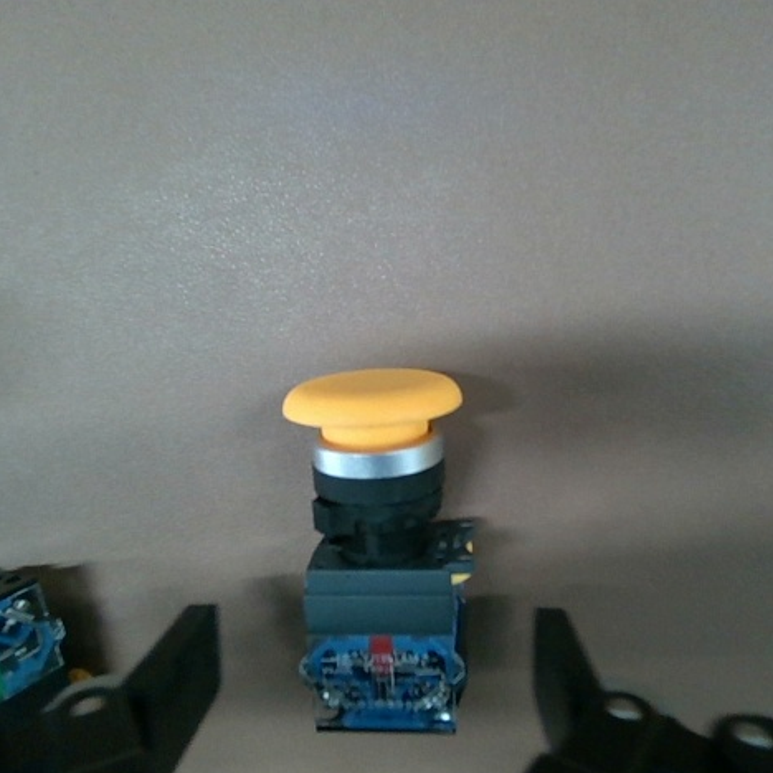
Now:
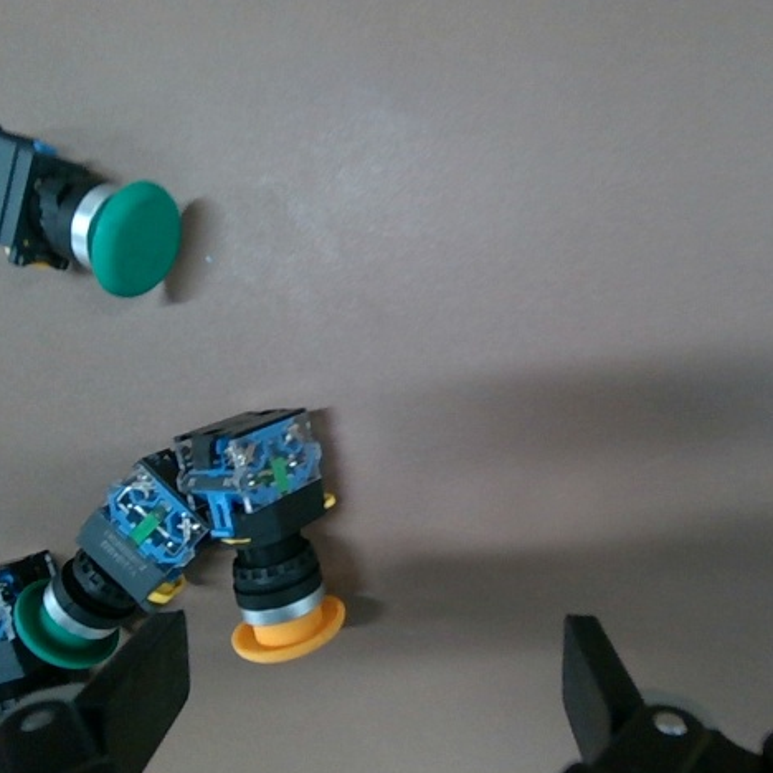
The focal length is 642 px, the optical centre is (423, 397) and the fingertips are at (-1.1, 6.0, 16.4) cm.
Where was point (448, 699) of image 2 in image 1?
out of view
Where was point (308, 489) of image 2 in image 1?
[40, 685]
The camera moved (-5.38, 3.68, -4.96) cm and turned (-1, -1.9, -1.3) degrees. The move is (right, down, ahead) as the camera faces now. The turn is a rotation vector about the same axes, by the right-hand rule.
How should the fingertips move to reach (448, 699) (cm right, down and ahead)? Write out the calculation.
In image 1: out of view, so can't triangulate
Depth by eye ≈ 23.7 cm
Right of the camera ≈ 0.9 cm
Down from the camera ≈ 11.3 cm
From the fingertips = (right, down, depth) - fingertips = (0.9, 11.3, 23.7) - (-1.1, 6.0, 16.4) = (2.0, 5.3, 7.3) cm
Between the fingers? no
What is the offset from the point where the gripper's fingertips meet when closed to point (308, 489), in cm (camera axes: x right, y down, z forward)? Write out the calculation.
In image 1: (40, 685)
Lens distortion: small
Without the rotation = (40, 685) rotated by (1, 1.9, 1.3) degrees = (65, 658)
Shift in x = 65 - 308 = -243 px
Pixels from centre = 65 - 423 = -358 px
Depth = (focal length · move right - pixels from centre · move ahead) / shift = (642 · (-5.38) - (-358) · (-4.96)) / (-243) = (-3453.96 - 1775.68) / (-243) = -5229.64 / (-243) = 21.5 cm
Right of the camera = (x - centre x) · depth / focal length = (308 - 423) · 21.5 / 642 = -3.9 cm
Down from the camera = (y - centre y) · depth / focal length = (489 - 397) · 21.5 / 642 = 3.1 cm
From the fingertips = (right, down, depth) - fingertips = (-3.9, 3.1, 21.5) - (-1.1, 6.0, 16.4) = (-2.8, -2.9, 5.1) cm
Between the fingers? no
